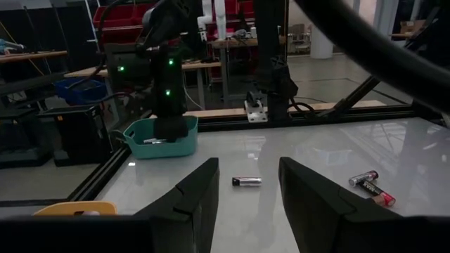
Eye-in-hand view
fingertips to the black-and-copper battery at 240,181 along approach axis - 23 centimeters.
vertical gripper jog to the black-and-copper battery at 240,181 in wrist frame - Down by 16 centimeters.
